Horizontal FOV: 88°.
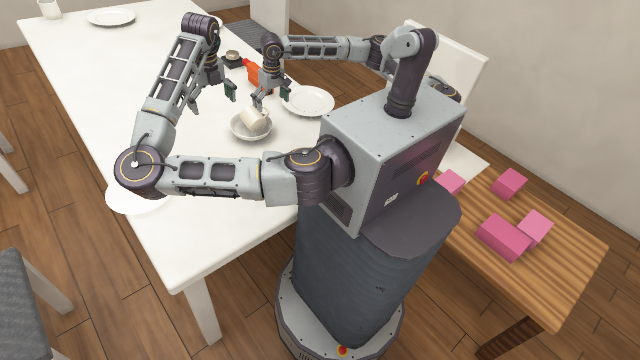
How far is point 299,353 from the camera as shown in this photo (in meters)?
1.392

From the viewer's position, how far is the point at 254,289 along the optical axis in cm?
173.9

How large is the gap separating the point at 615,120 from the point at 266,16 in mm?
2516

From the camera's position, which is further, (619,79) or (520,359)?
(619,79)

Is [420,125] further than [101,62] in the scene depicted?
No

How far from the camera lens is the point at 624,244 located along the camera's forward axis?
2.228 meters

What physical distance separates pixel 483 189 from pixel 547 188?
1267 mm

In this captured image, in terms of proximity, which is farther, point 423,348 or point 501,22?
point 501,22

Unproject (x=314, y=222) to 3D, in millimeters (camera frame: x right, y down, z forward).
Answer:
(-18, 135, 1056)

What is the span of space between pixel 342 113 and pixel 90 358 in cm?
156.8

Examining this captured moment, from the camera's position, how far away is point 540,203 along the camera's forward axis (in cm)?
162.4

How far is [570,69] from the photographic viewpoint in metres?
2.154

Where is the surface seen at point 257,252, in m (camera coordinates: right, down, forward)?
(-0.356, 0.413, 1.887)

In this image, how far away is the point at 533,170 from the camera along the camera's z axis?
2.611 meters

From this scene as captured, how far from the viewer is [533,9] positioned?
2.169 meters

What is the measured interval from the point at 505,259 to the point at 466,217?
0.763ft

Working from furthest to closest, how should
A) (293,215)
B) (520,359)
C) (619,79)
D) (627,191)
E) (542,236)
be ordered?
1. (627,191)
2. (619,79)
3. (520,359)
4. (542,236)
5. (293,215)

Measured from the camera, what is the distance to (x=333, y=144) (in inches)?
29.10

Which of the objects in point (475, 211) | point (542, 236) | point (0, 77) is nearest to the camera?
point (542, 236)

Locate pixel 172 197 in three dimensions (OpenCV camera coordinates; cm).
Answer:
(-51.6, 6.1, 116.1)

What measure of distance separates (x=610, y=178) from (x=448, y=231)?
2.120 meters

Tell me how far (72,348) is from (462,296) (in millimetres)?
1928

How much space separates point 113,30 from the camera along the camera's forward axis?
6.263ft
